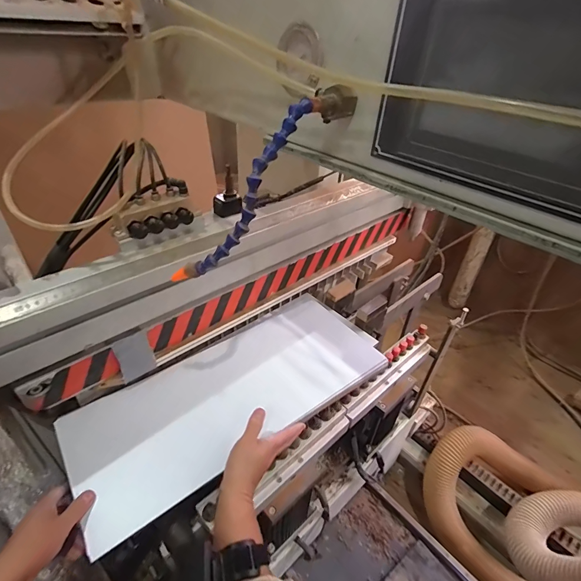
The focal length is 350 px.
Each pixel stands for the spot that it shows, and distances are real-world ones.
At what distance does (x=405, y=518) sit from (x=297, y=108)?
1.226 m

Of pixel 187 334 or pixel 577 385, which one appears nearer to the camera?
pixel 187 334

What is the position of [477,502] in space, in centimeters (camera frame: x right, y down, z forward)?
(68.4, 77.6, 126.4)

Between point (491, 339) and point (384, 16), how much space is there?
2120mm

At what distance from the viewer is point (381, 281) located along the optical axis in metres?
0.973

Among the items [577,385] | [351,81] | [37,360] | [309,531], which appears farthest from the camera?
[577,385]

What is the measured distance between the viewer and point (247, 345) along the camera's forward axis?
0.671 m

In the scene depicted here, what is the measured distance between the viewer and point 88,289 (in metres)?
0.458

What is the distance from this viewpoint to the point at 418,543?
1025 millimetres

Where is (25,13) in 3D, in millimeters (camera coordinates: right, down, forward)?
(-329, -343, 429)

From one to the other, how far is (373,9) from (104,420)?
636 millimetres

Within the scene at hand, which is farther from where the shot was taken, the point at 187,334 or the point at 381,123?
the point at 187,334

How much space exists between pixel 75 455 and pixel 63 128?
2.425 ft

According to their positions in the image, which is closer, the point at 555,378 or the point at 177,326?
the point at 177,326

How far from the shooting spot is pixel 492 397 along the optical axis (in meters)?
1.956

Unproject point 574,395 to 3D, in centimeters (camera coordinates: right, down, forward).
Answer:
(146.6, 53.9, 178.4)

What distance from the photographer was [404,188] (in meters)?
0.370

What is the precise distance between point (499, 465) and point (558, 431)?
17.46 inches

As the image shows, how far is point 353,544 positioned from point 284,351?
760 millimetres

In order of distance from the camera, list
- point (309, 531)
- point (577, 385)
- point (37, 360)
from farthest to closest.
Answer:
1. point (577, 385)
2. point (309, 531)
3. point (37, 360)

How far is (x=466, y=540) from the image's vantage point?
120.6 cm

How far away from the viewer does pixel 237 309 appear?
0.675 metres

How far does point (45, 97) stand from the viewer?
1.926ft
